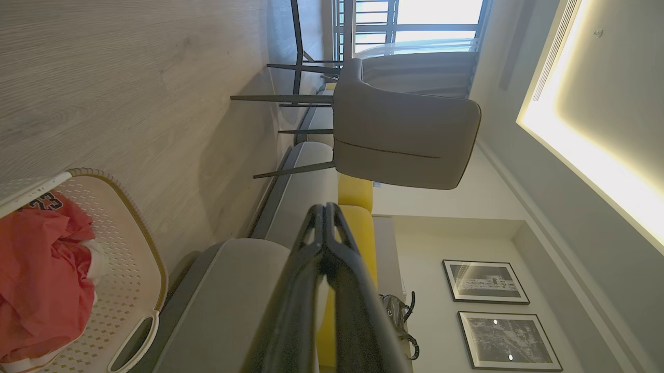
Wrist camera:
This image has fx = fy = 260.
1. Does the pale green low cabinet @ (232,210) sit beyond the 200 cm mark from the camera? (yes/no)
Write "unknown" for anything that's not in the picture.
unknown
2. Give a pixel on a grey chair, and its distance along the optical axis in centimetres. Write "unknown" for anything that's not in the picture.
(404,134), 94.9 cm
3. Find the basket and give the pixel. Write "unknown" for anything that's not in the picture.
(137,270)
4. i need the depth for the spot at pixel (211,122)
87.0 cm
